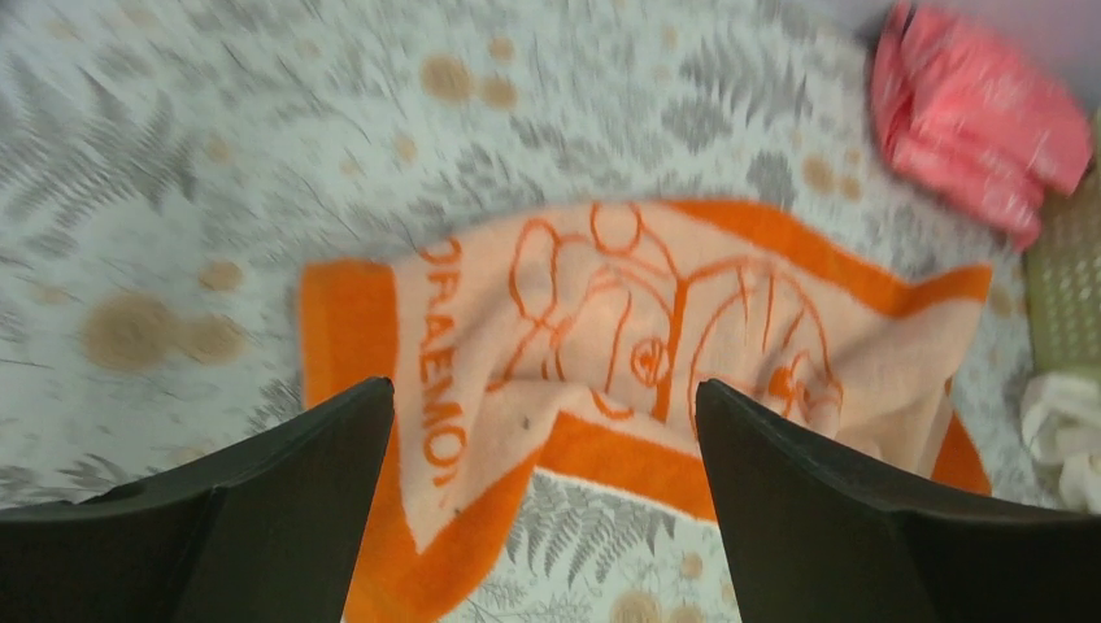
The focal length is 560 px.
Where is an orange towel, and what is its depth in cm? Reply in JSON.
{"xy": [548, 330], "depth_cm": 38.5}
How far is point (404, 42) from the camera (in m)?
0.406
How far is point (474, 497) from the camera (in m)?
0.339
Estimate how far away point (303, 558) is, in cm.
9.7
